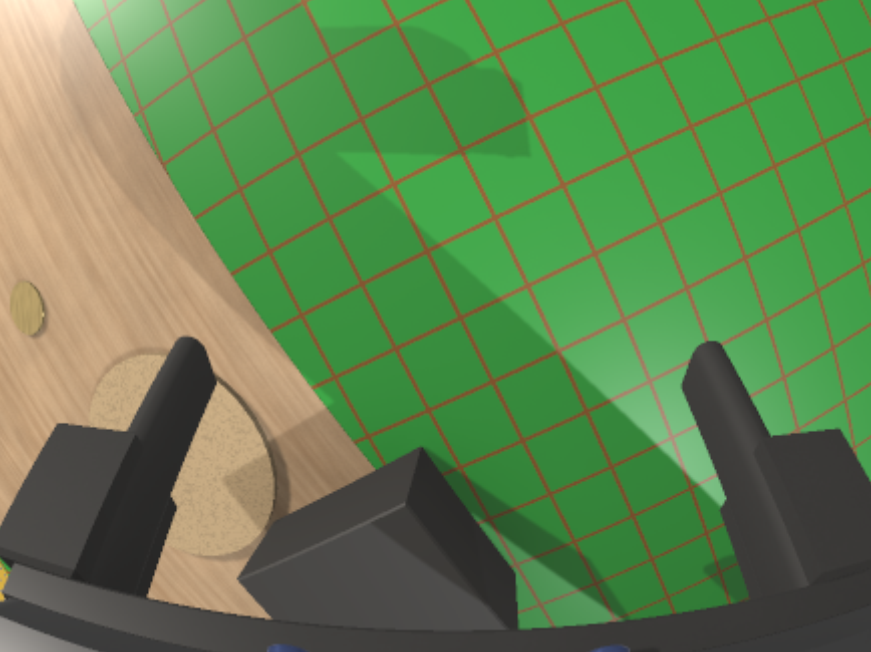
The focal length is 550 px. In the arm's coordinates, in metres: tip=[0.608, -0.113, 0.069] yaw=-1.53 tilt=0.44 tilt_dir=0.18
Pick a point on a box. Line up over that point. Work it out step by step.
Box: at (384, 558)
Spot straight below the gripper: (467, 292)
Offset right in the image ≈ -0.025 m
Offset up in the image ≈ -0.083 m
Image right, in the arm's axes = (cos(yaw), sin(yaw)) = (cos(-1.53), sin(-1.53)) = (0.041, -0.999)
Image up, in the arm's axes = (-sin(yaw), cos(yaw)) = (0.999, 0.041)
Move = offset right * image right + offset up * image up = -0.025 * (0.041, -0.999) + (-0.083) * (0.999, 0.041) = (-0.084, 0.022) m
New position = tip + move = (0.608, -0.113) + (-0.084, 0.022) = (0.524, -0.091) m
Distance to move = sqrt((-0.084)^2 + 0.022^2) = 0.087 m
Already lined up (within 0.02 m)? 0.087 >= 0.02, so no
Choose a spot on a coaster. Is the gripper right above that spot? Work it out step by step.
Coaster: at (215, 468)
Spot straight below the gripper: (467, 292)
Offset right in the image ≈ -0.106 m
Offset up in the image ≈ -0.077 m
Image right, in the arm's axes = (cos(yaw), sin(yaw)) = (cos(-1.53), sin(-1.53)) = (0.041, -0.999)
Image up, in the arm's axes = (-sin(yaw), cos(yaw)) = (0.999, 0.041)
Move = offset right * image right + offset up * image up = -0.106 * (0.041, -0.999) + (-0.077) * (0.999, 0.041) = (-0.081, 0.103) m
New position = tip + move = (0.608, -0.113) + (-0.081, 0.103) = (0.527, -0.010) m
Distance to move = sqrt((-0.081)^2 + 0.103^2) = 0.131 m
Lined up (within 0.02 m)? 0.131 >= 0.02, so no
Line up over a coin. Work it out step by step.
Coin: at (27, 307)
Spot straight below the gripper: (467, 292)
Offset right in the image ≈ -0.210 m
Offset up in the image ≈ -0.010 m
Image right, in the arm's axes = (cos(yaw), sin(yaw)) = (cos(-1.53), sin(-1.53)) = (0.041, -0.999)
Image up, in the arm's axes = (-sin(yaw), cos(yaw)) = (0.999, 0.041)
Move = offset right * image right + offset up * image up = -0.210 * (0.041, -0.999) + (-0.010) * (0.999, 0.041) = (-0.019, 0.209) m
New position = tip + move = (0.608, -0.113) + (-0.019, 0.209) = (0.589, 0.096) m
Distance to move = sqrt((-0.019)^2 + 0.209^2) = 0.210 m
Already lined up (within 0.02 m)? 0.210 >= 0.02, so no
